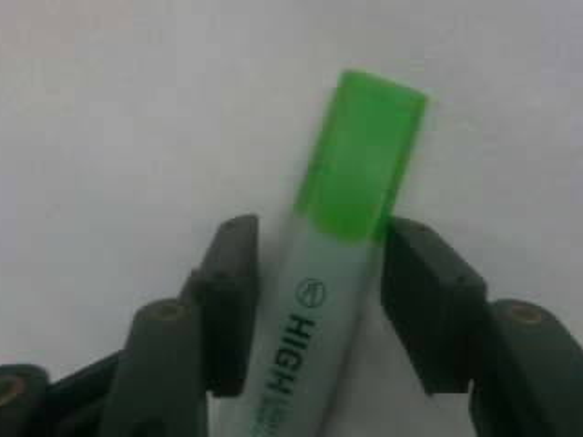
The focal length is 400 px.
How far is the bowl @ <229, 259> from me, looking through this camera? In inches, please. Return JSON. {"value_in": null}
Need depth of the green-capped highlighter @ <356, 153> from the camera. In inches, please. Return JSON. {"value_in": 4.0}
Q: distance between the surface at <405, 332> and the surface at <392, 281>? In inches, please. Return JSON. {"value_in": 0.4}
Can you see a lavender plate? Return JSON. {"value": false}
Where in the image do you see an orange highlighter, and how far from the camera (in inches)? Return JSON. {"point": null, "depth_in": null}
3 inches — is the surface at <33, 254> closer than that to the camera? Return JSON. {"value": false}
